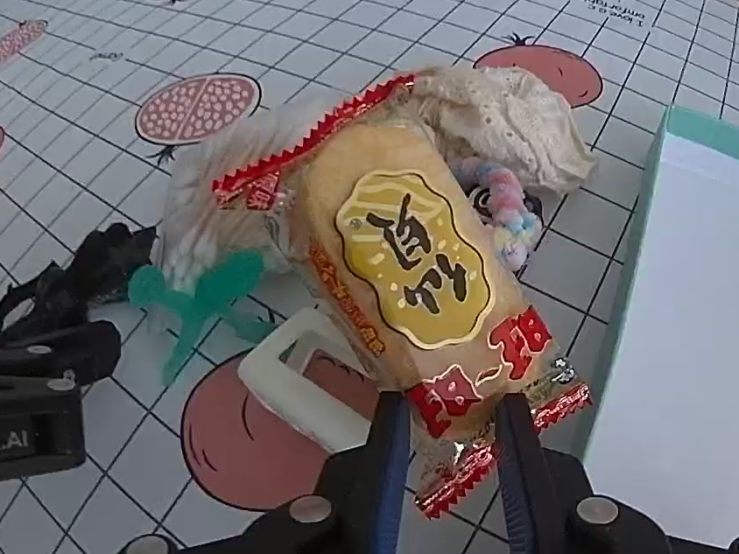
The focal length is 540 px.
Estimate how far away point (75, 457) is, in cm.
10.4
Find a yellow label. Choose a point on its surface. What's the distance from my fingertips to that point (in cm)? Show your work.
Where the fingertips would meet: at (449, 414), depth ~ 12.9 cm
Yellow label: at (399, 235), depth ~ 11.4 cm
Forward = object depth - fingertip depth = 11.4 - 12.9 = -1.5 cm
Right of the fingertips ~ -1.1 cm
Down from the fingertips ~ -4.3 cm
Straight-line distance = sqrt(forward**2 + right**2 + down**2) = sqrt((-1.5)**2 + (-1.1)**2 + (-4.3)**2) = 4.7 cm
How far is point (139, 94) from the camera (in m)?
0.263
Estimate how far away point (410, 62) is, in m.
0.277
